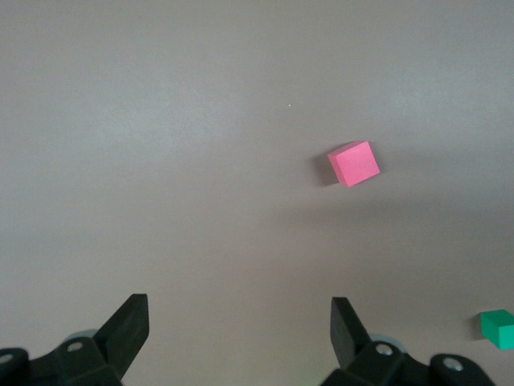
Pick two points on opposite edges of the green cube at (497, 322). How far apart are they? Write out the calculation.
Actual span ≈ 6.9 cm
Edge pixels: (497, 310), (497, 345)
Apparent span = 345 − 310 = 35 px
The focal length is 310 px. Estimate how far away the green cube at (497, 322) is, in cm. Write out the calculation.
Depth = focal length × actual span / apparent span = 310 × 6.9 / 35 = 61.1 cm
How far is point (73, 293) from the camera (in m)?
0.64
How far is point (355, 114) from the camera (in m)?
0.57
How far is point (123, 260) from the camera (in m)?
0.62
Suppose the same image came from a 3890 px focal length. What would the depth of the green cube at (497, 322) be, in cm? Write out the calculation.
Depth = focal length × actual span / apparent span = 3890 × 6.9 / 35 = 766.9 cm
